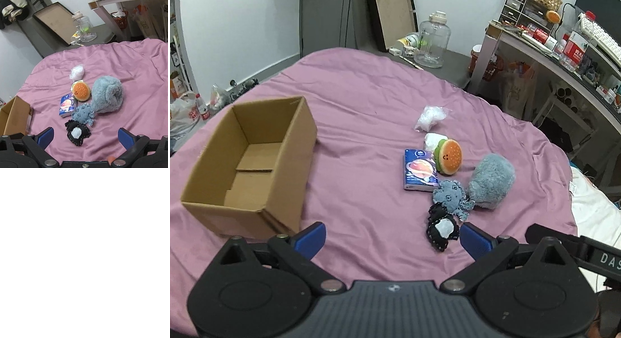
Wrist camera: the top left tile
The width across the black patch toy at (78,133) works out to 60 millimeters.
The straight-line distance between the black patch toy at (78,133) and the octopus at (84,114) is 55 millimeters.
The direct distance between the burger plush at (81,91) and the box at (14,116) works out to 248 millimeters.
